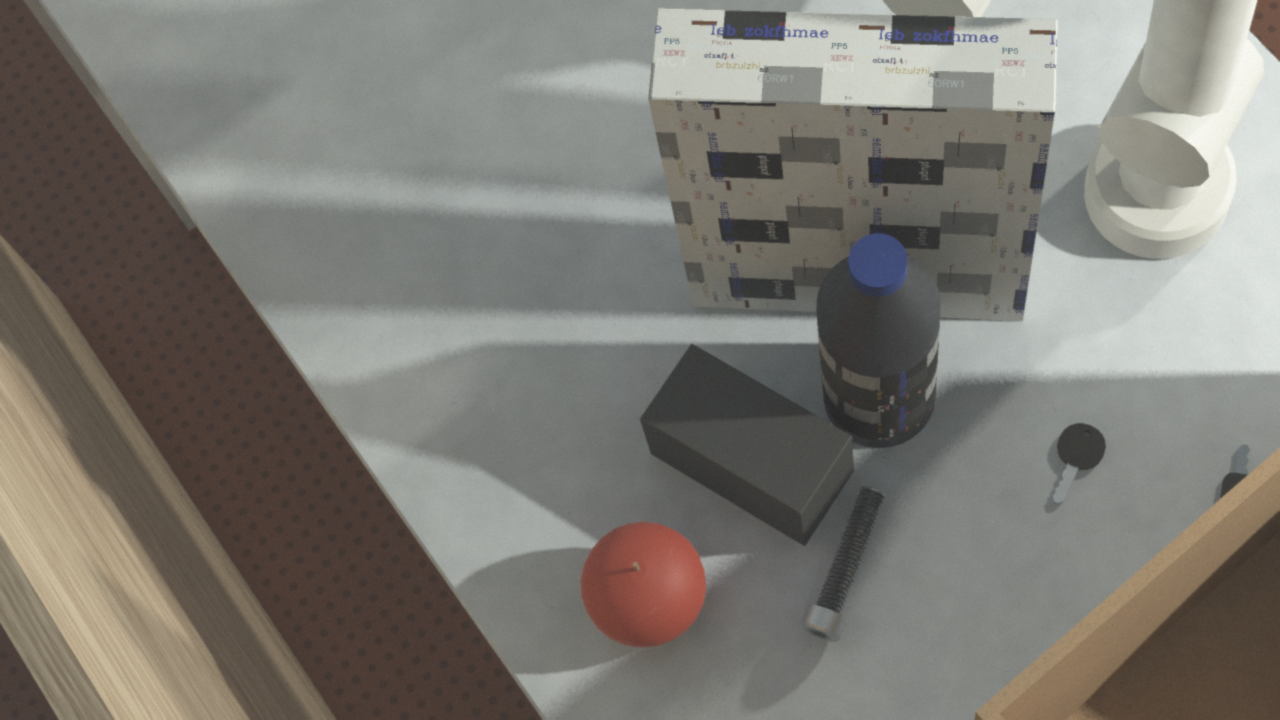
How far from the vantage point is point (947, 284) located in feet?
4.204

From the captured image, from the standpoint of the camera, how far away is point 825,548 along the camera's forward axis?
1.287 metres

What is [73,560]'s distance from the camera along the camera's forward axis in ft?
3.719

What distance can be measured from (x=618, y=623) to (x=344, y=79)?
1.403ft

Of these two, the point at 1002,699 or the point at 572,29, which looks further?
the point at 572,29

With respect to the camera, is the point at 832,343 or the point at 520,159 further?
the point at 520,159

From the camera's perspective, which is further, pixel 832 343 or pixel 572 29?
pixel 572 29

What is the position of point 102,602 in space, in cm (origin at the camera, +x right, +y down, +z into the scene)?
(-27.7, 12.5, 113.2)

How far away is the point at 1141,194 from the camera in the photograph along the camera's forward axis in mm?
1295

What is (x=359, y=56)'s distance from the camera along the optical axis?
1.438 meters

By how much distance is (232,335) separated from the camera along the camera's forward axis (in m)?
2.084

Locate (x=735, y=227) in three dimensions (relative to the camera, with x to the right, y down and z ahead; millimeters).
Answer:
(54, -74, 1233)

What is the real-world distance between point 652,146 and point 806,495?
279 millimetres

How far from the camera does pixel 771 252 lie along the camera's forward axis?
126.1cm

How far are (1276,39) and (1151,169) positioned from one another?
0.921m

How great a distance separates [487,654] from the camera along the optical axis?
194.7 cm

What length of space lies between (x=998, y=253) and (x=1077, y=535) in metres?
0.174
